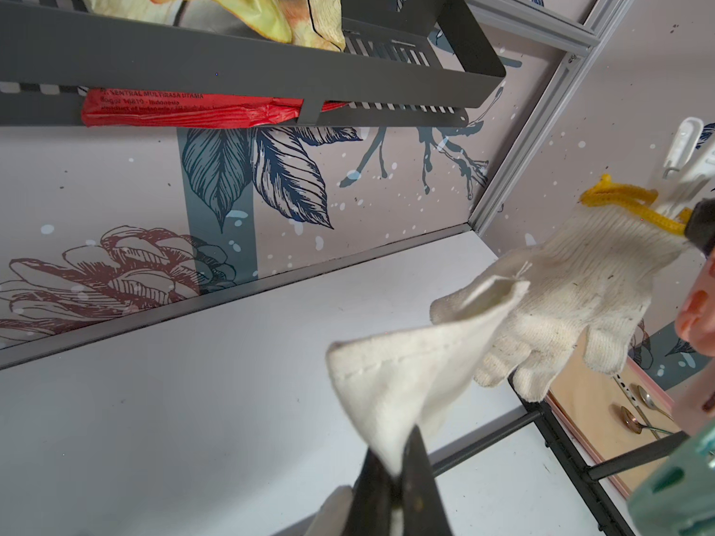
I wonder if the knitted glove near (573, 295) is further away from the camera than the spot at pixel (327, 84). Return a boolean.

False

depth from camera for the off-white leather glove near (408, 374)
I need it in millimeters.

Somewhere near 72 mm.

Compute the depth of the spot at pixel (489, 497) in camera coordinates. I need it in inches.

16.1 in or so.

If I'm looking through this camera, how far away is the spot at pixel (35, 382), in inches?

I'd estimate 15.2 in.

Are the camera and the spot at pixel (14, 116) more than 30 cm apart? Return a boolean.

False

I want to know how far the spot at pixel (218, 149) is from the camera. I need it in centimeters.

40.5 cm from the camera.

